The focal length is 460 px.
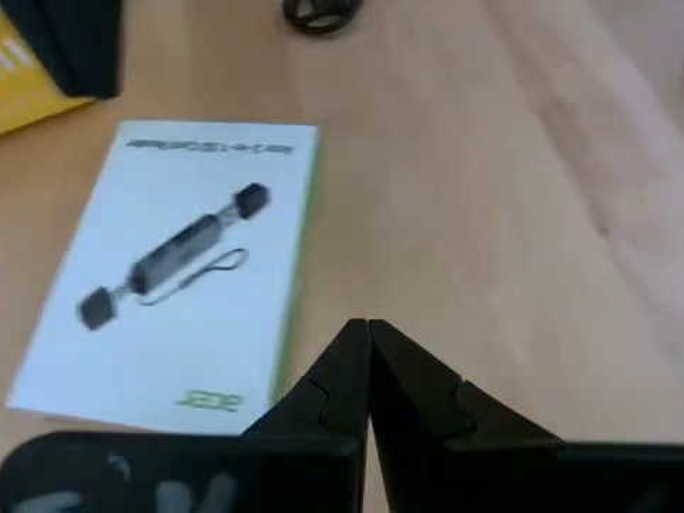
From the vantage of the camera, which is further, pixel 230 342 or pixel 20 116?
pixel 20 116

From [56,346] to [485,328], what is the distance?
146mm

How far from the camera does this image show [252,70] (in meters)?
0.214

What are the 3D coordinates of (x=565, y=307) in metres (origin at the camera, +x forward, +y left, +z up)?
(0.160, -0.075, -0.017)

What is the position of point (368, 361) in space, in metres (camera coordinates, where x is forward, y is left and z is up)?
(0.083, -0.005, -0.019)

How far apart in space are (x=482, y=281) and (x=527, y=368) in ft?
0.105

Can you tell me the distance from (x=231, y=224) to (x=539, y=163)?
12.1cm

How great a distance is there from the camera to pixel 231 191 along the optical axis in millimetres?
173

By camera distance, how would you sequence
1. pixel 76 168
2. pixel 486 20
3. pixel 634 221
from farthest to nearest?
pixel 486 20 > pixel 76 168 > pixel 634 221

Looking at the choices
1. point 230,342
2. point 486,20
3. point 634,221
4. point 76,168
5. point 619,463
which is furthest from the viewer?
point 486,20

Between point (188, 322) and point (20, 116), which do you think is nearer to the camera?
point (188, 322)

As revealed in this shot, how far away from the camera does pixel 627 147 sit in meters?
0.187

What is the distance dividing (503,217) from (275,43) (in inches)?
5.31

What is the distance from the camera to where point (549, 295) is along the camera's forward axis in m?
0.162

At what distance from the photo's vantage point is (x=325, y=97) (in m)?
0.204

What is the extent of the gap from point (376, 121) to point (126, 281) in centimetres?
11.9

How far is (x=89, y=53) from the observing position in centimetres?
11.1

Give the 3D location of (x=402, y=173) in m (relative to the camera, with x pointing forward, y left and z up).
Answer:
(0.185, -0.024, 0.033)

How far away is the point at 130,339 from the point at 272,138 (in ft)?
0.302

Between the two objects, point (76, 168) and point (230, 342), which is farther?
point (76, 168)

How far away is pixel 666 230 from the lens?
0.171 meters

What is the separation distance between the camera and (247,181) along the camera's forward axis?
6.87 inches

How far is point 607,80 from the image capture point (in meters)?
0.202
